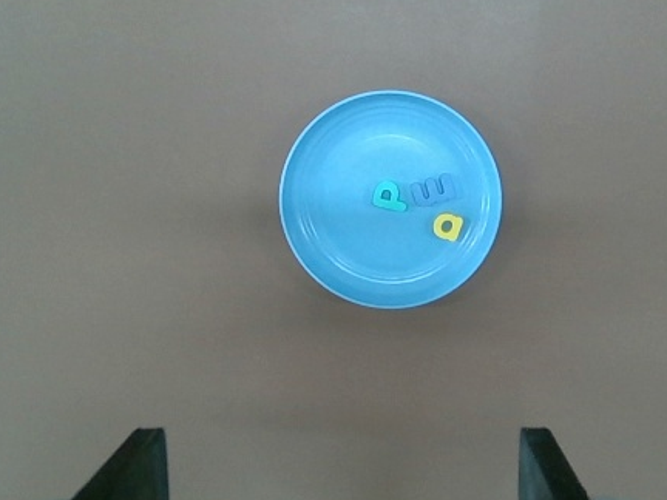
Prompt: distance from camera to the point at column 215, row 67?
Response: 53.7 centimeters.

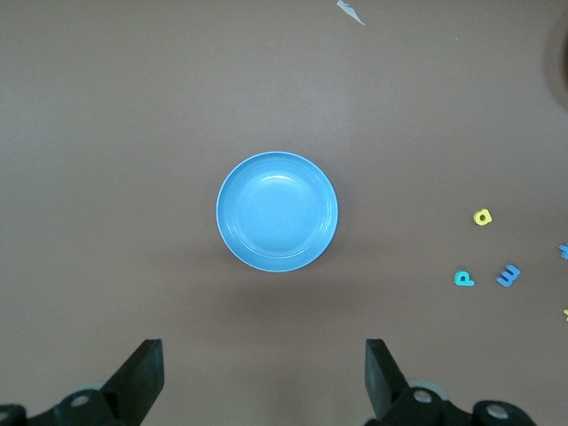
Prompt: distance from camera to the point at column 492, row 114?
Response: 55.4 centimeters.

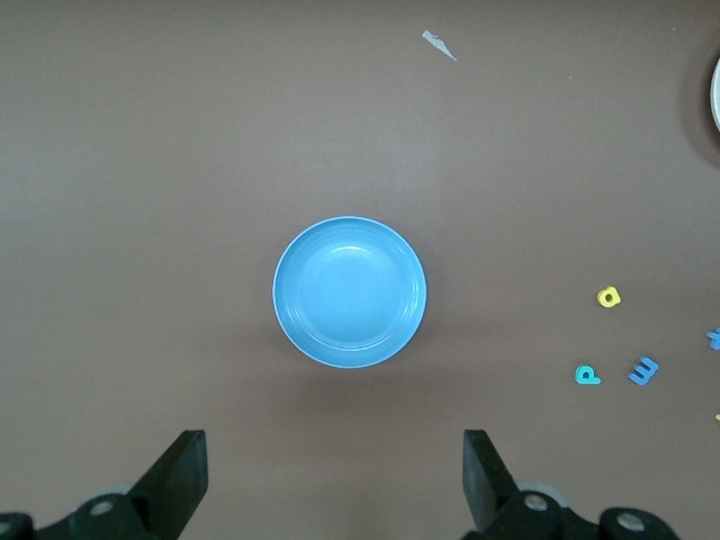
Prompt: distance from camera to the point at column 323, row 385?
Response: 59.9 centimeters.

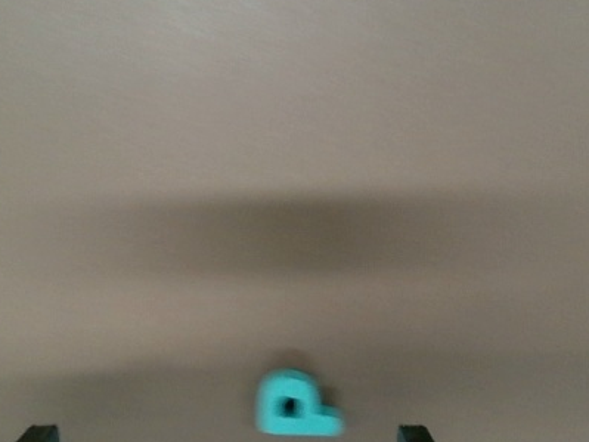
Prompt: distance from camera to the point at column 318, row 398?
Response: 23.4 centimeters.

